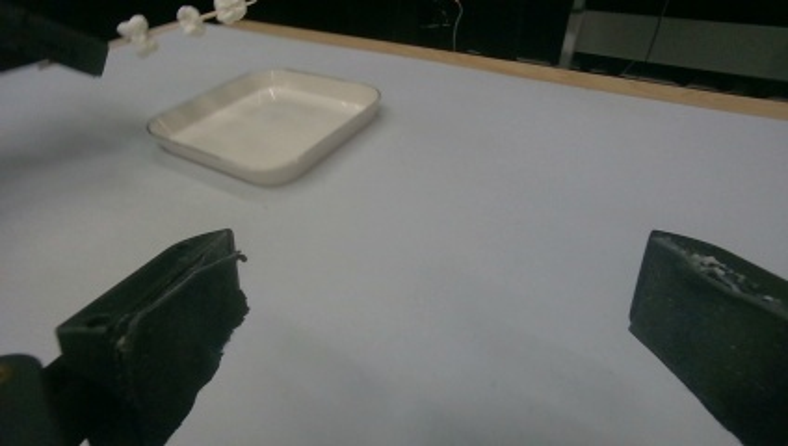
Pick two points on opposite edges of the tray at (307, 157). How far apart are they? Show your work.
True size ≈ 15.8 cm
Edge pixels: (193, 161), (362, 83)
Size in the image = √((362 - 193)² + (161 - 83)²) = 186 px
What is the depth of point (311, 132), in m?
0.331
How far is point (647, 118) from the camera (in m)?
0.333
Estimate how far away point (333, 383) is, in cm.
16.9
